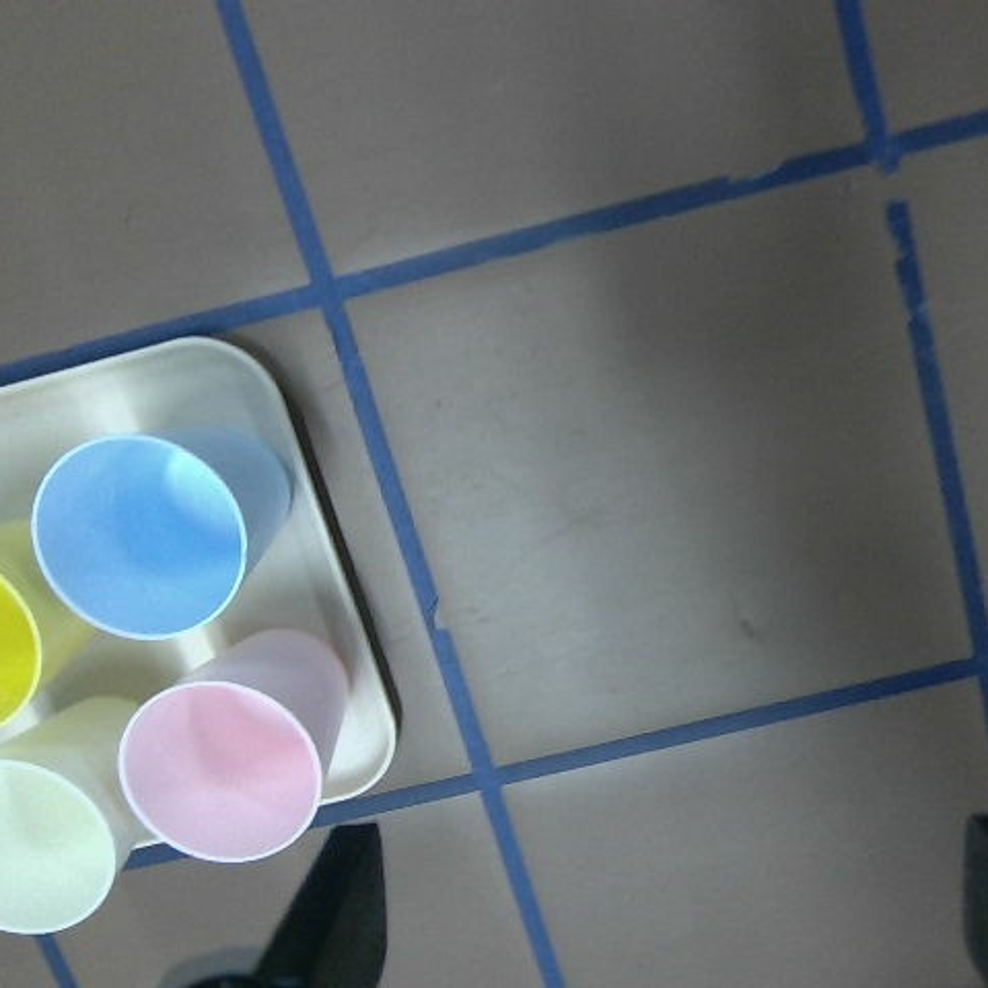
fingertips—the yellow cup at (5, 637) distance? Round it. Write numbers in words.
Answer: Thirty-one centimetres
